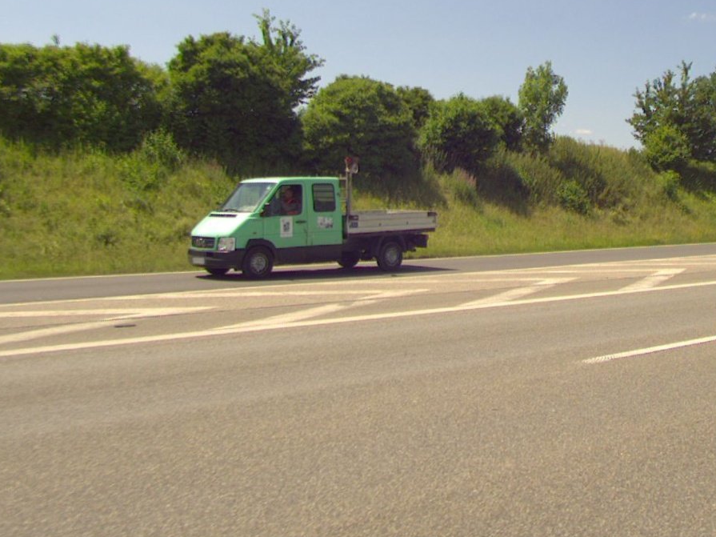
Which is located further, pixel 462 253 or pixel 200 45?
pixel 200 45

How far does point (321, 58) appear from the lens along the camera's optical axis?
34020 mm

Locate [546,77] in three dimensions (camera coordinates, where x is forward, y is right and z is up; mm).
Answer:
(39609, 9766, 9484)

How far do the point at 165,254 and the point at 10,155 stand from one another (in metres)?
6.44

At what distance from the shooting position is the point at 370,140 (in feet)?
107

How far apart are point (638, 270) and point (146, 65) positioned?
1933 cm

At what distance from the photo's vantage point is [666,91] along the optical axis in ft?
162

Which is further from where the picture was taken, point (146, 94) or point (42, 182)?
point (146, 94)

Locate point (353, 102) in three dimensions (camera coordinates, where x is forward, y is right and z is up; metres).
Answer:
(30.84, -0.14, 6.25)

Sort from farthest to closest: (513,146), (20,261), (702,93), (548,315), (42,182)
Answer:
(702,93) → (513,146) → (42,182) → (20,261) → (548,315)

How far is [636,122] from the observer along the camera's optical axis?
163 ft

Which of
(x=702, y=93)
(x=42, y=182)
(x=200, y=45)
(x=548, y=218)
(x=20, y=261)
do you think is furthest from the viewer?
(x=702, y=93)

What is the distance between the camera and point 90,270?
731 inches

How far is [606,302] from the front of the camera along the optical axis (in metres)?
12.1

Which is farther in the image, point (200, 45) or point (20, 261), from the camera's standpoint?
point (200, 45)

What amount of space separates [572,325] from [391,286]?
5.35 metres

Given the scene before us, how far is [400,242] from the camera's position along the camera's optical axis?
747 inches

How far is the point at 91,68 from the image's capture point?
27273 millimetres

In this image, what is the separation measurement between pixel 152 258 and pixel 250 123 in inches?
421

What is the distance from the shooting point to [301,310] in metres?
11.4

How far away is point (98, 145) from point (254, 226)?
476 inches

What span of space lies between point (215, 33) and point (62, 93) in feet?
19.2

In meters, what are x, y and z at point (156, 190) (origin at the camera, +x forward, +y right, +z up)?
(25.55, -6.17, 2.39)
